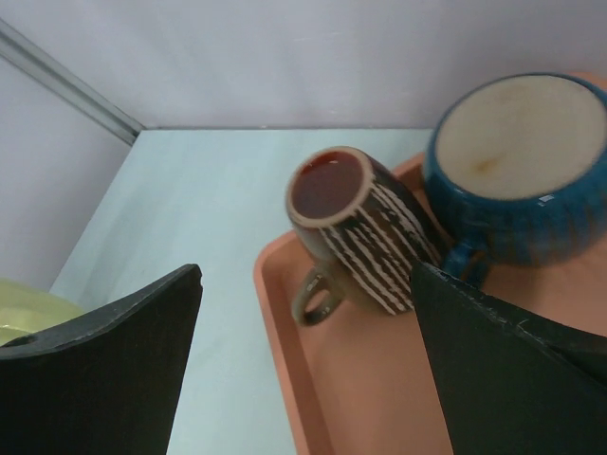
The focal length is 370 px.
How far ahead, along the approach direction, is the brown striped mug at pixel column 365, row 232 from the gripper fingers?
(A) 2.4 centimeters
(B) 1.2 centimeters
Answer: (B)
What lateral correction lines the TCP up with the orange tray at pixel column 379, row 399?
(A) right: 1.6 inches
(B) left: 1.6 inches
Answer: (A)
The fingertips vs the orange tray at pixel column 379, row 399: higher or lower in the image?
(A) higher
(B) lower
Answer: (A)
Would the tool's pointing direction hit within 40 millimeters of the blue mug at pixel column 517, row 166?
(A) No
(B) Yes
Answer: (A)
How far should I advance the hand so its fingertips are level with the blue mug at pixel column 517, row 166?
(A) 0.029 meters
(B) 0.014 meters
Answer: (A)
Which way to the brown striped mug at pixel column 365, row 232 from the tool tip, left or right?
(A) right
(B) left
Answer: (A)
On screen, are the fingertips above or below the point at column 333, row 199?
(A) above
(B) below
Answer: (B)
